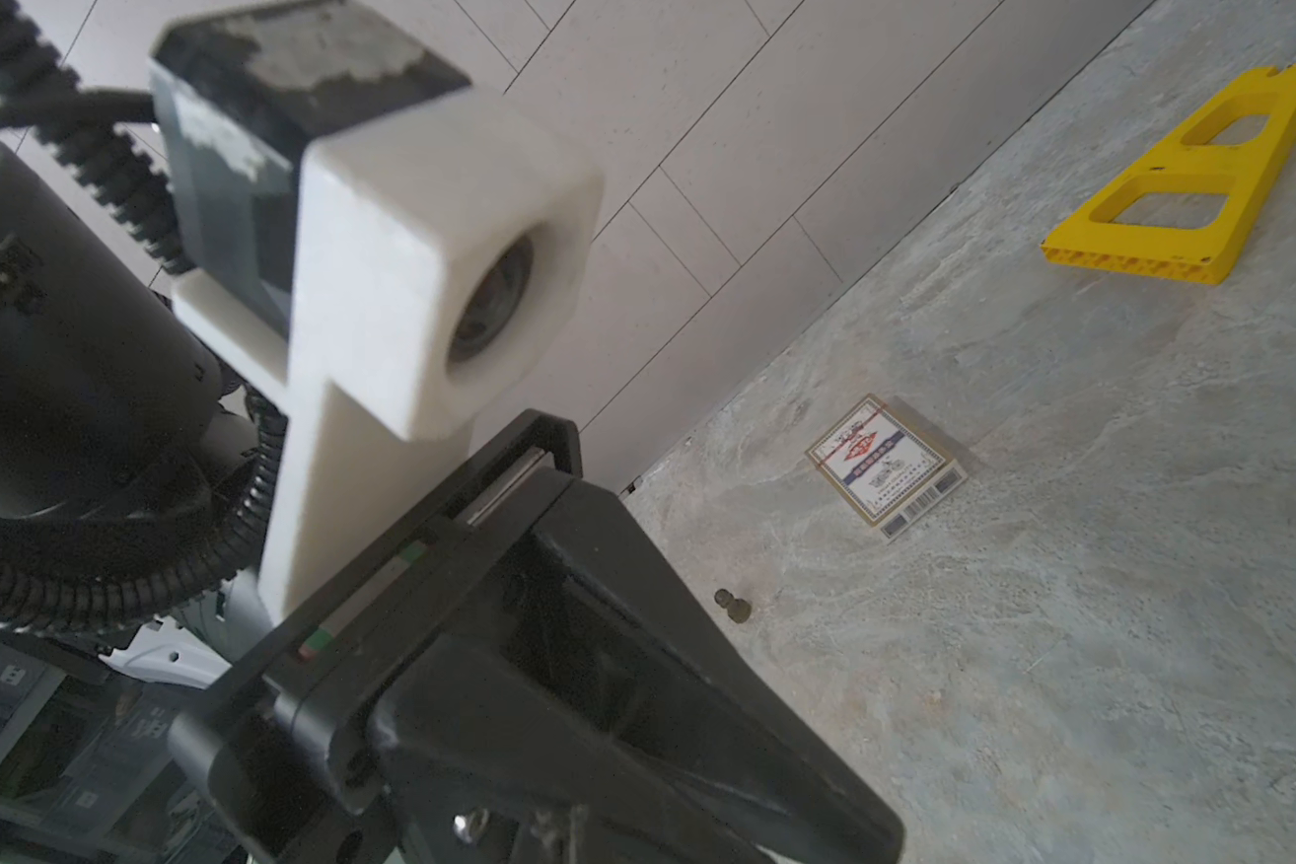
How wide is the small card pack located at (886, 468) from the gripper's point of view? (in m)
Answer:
The small card pack located at (886, 468): about 0.09m.
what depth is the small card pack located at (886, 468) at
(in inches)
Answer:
About 17in.
